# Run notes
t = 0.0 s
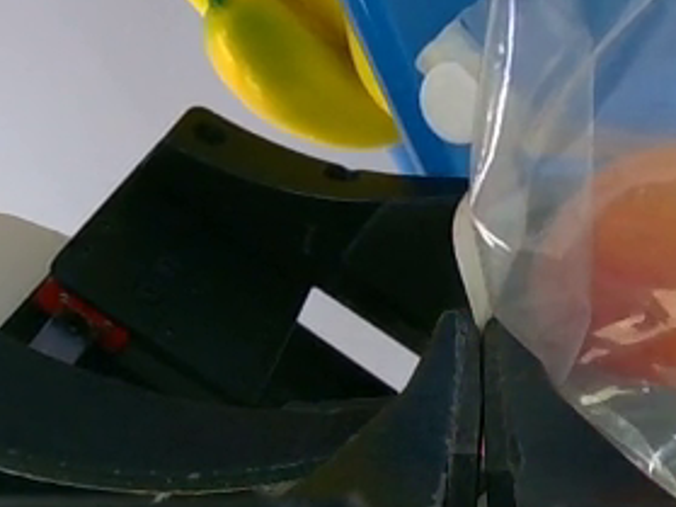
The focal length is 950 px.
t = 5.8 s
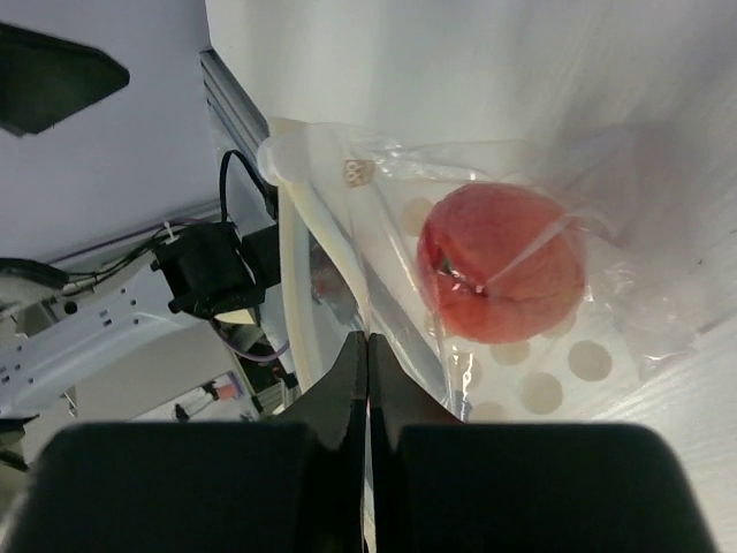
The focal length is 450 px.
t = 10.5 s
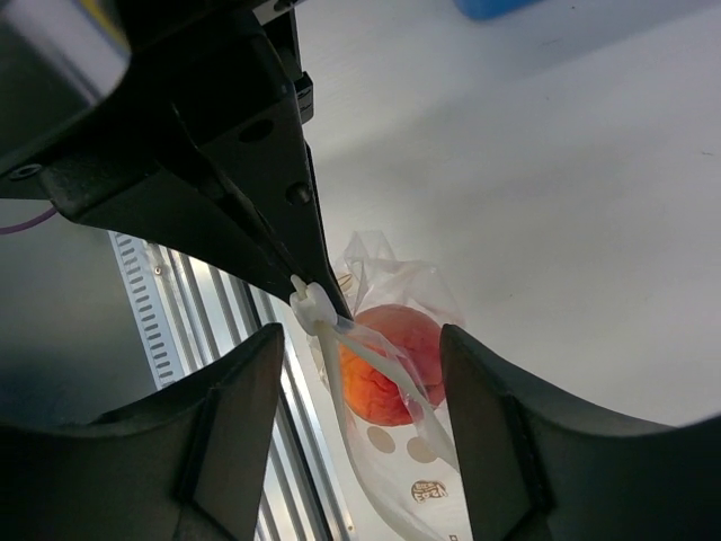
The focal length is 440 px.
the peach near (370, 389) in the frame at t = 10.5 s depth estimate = 8.6 inches
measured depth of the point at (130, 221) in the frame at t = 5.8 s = 29.8 inches
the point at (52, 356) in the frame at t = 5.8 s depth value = 16.3 inches
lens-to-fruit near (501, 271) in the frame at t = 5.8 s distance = 6.2 inches
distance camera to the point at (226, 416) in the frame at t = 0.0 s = 6.5 inches
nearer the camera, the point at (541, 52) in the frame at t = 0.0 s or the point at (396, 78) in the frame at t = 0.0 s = the point at (541, 52) in the frame at t = 0.0 s
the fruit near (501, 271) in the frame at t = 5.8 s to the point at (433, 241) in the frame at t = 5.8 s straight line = 1.1 inches
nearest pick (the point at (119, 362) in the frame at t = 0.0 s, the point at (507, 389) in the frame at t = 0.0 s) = the point at (507, 389) in the frame at t = 0.0 s
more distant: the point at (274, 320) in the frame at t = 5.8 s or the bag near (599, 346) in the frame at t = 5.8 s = the point at (274, 320) in the frame at t = 5.8 s
